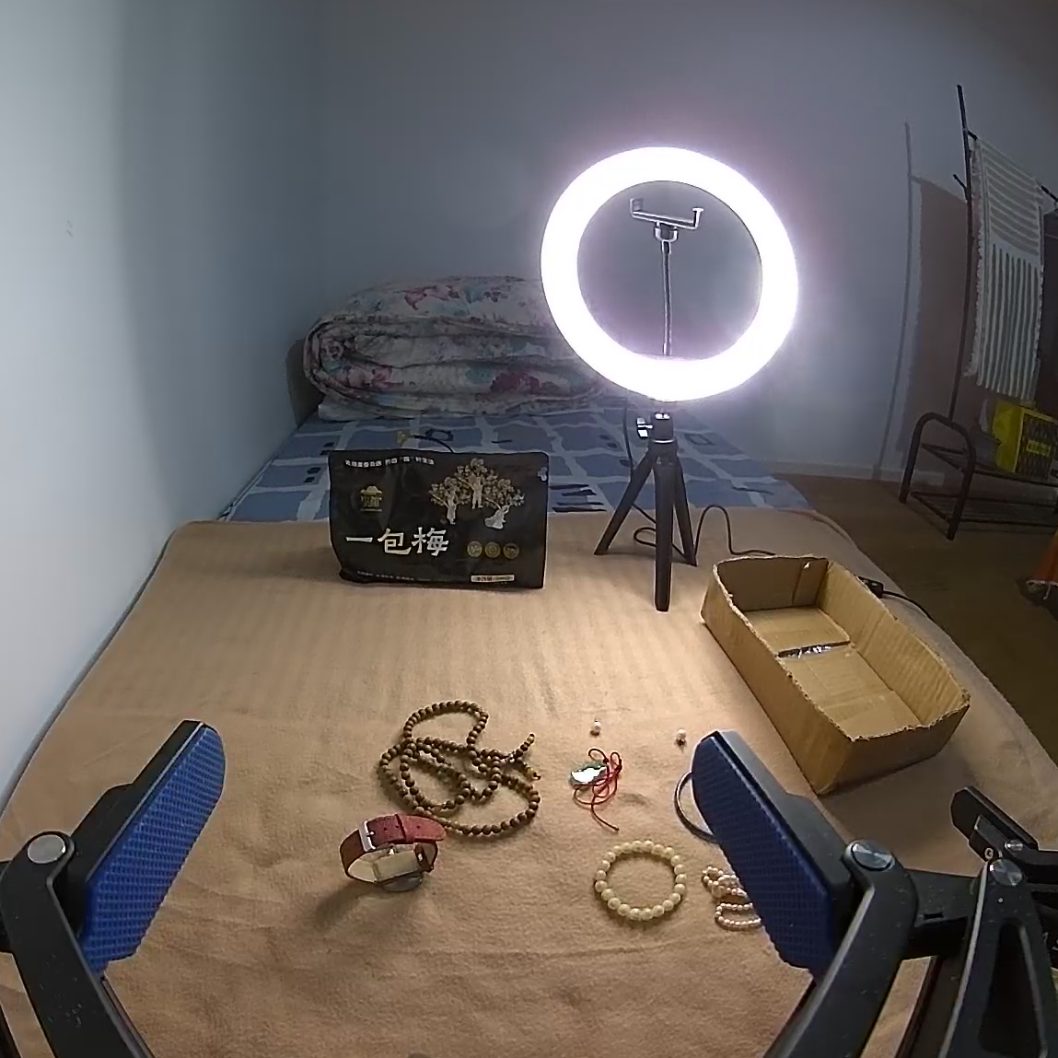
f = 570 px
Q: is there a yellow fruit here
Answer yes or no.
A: no
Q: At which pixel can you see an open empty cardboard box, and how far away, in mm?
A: (x=833, y=670), 457 mm
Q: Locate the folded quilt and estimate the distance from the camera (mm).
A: (x=442, y=348), 1241 mm
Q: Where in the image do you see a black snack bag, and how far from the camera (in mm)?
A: (x=442, y=523), 606 mm
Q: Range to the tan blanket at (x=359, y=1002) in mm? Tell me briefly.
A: Roughly 244 mm from the viewpoint.
